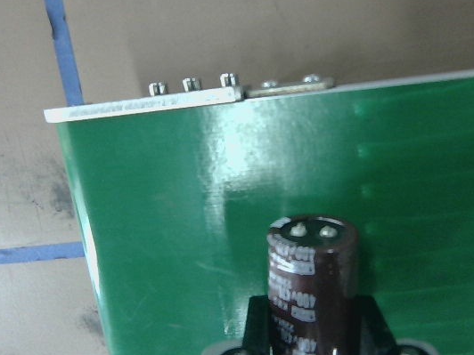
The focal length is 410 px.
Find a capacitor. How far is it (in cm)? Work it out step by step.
Position in the image: (313, 247)
Edges: (269, 300), (352, 300)
Span in pixels = 352 - 269 = 83 px
Physical span: about 2.8 cm
Depth = focal length * physical span / span in pixels = 410 * 2.8 / 83 = 13.8 cm
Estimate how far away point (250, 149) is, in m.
0.159
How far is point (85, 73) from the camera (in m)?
0.228
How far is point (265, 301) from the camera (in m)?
0.153
